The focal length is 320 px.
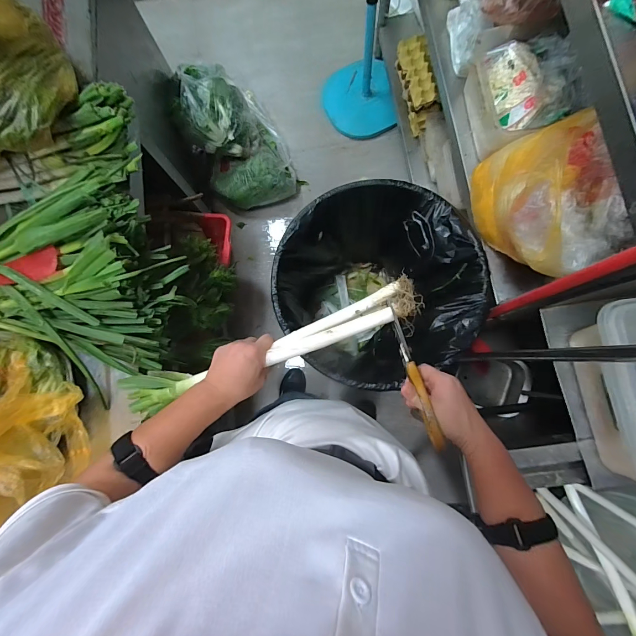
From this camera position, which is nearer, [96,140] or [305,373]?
[96,140]

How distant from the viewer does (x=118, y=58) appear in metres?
0.944

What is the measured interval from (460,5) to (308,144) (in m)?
0.883

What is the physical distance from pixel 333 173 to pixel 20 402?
150.4 centimetres

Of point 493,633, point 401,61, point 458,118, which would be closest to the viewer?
point 493,633

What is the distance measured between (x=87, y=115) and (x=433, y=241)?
78.6cm

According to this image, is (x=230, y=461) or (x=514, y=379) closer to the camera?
(x=230, y=461)

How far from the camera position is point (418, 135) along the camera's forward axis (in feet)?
4.429

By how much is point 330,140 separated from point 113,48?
100.2 cm

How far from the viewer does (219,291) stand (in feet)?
3.229

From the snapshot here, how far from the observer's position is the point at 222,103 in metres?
1.295

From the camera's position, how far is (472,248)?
2.391 feet

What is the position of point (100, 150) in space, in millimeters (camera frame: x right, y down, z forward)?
(-477, -367, 699)

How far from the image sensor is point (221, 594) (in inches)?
6.36

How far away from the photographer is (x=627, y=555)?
0.725 m

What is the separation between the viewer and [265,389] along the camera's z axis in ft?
4.746

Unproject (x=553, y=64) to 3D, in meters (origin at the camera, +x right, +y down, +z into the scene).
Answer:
(0.577, -0.621, 0.781)

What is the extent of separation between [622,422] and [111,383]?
89.5 centimetres

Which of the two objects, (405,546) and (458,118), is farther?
(458,118)

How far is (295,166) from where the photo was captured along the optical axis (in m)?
1.616

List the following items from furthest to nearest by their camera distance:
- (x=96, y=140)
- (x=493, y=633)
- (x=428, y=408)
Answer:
(x=96, y=140) → (x=428, y=408) → (x=493, y=633)

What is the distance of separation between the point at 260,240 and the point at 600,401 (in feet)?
4.573

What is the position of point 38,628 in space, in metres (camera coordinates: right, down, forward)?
(-0.121, 0.134, 0.138)
